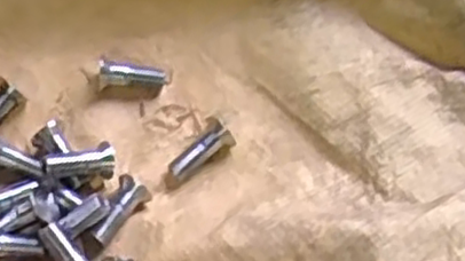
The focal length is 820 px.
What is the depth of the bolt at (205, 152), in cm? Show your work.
Opposite edges: (167, 179), (231, 132)
True span ≈ 4.1 cm
Span in pixels = √((231 - 167)² + (179 - 132)²) = 79 px
Depth = focal length · true span / span in pixels = 820 · 4.1 / 79 = 42.6 cm
